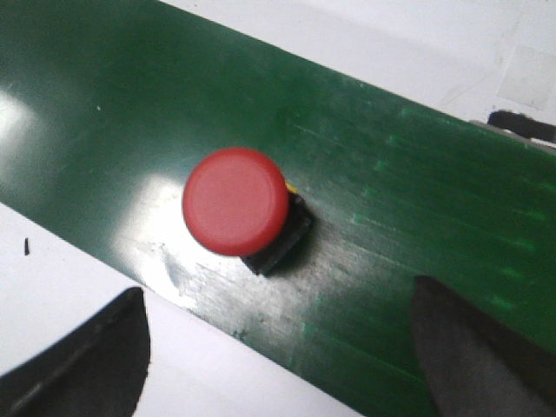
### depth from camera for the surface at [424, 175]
about 8.4 inches

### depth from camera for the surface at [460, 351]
about 3.5 inches

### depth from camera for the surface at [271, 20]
about 12.6 inches

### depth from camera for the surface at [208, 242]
about 5.8 inches

